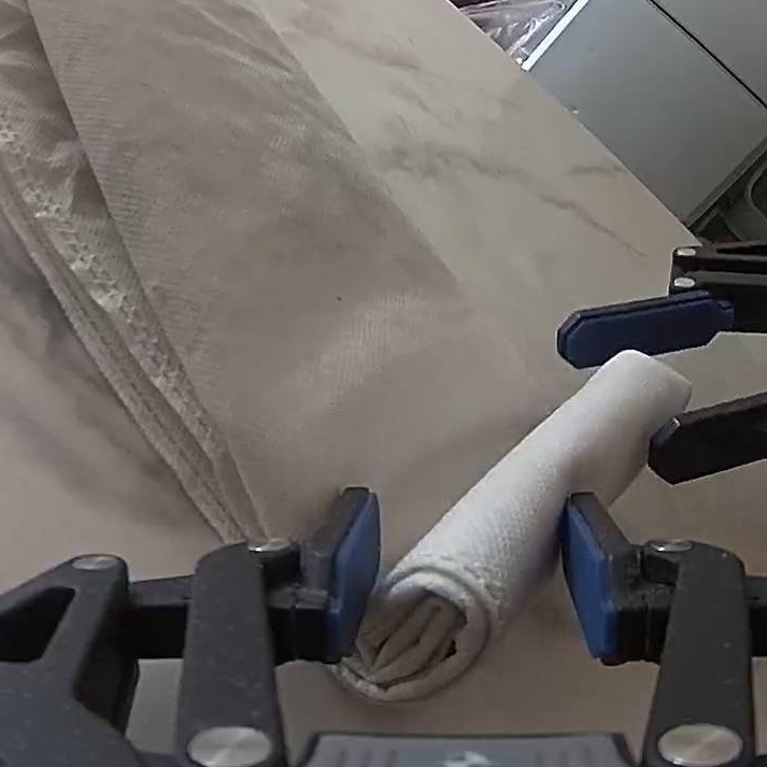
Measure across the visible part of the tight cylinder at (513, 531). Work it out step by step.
True size ≈ 2.1 cm
Edge pixels: (470, 490), (550, 567)
Size in the image = √((550 - 470)² + (567 - 490)²) = 111 px
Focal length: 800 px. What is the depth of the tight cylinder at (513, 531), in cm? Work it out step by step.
Depth = focal length × true size / size in the image = 800 × 2.1 / 111 = 15.1 cm
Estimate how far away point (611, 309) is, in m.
0.23
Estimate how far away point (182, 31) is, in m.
0.20
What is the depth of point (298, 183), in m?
0.19
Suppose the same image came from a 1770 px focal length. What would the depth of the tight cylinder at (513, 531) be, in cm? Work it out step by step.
Depth = focal length × true size / size in the image = 1770 × 2.1 / 111 = 33.5 cm
